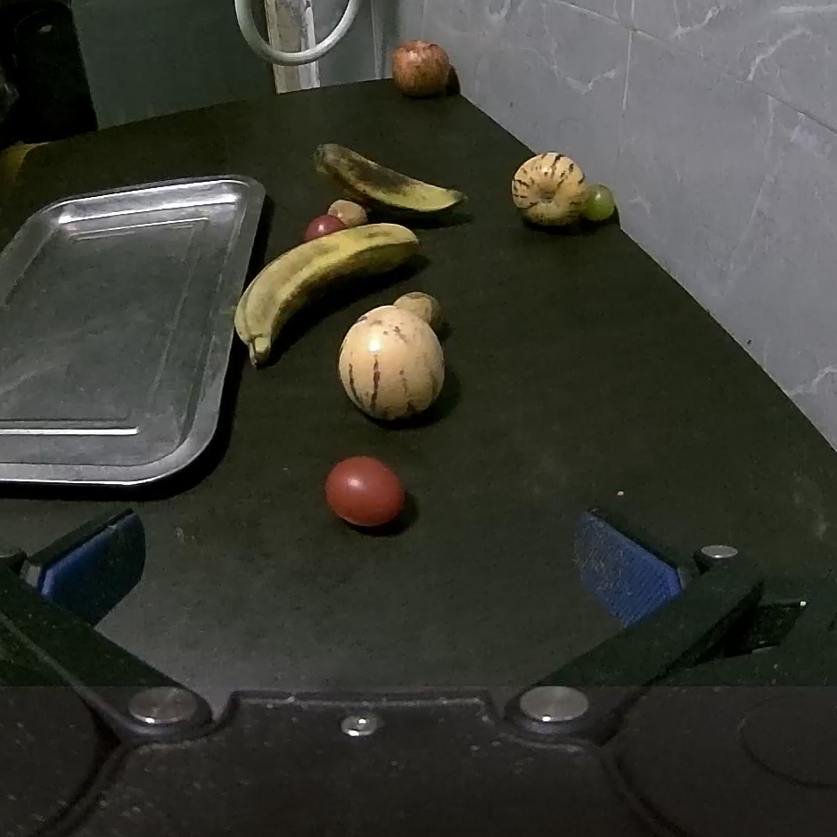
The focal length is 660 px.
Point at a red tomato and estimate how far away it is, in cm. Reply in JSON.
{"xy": [364, 492], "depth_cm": 25.2}
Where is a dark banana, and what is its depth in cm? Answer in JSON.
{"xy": [386, 182], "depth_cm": 42.0}
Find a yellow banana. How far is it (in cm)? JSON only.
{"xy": [322, 280], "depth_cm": 36.1}
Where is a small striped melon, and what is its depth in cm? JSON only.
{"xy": [549, 189], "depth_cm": 40.4}
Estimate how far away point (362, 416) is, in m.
0.315
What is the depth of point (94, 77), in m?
1.137
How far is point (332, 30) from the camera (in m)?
0.801
